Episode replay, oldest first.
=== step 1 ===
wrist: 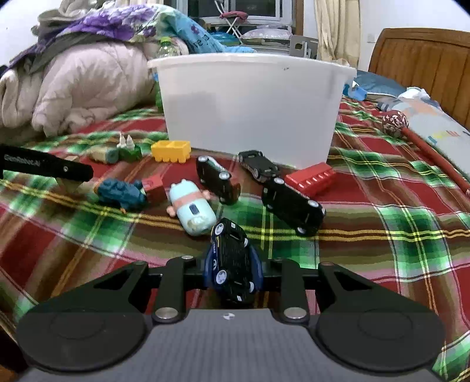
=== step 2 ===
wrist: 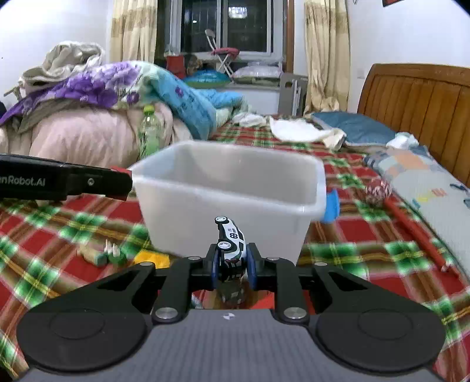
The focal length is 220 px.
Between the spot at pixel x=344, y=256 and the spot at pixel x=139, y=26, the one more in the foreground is the spot at pixel x=344, y=256.
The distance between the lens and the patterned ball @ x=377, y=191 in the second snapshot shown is 0.444 metres.
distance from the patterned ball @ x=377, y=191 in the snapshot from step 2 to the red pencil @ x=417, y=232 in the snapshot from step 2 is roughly 0.145 metres
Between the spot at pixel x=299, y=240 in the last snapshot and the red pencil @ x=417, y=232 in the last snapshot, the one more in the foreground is the spot at pixel x=299, y=240 in the last snapshot.
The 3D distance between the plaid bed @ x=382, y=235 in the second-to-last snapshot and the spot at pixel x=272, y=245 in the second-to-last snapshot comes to 0.106 metres.
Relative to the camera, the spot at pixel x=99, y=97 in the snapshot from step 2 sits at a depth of 0.472 metres.
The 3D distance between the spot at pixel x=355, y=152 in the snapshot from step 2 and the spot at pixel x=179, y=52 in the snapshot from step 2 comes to 2.530 metres.
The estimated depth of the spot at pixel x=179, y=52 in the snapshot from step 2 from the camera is 2.310 metres.
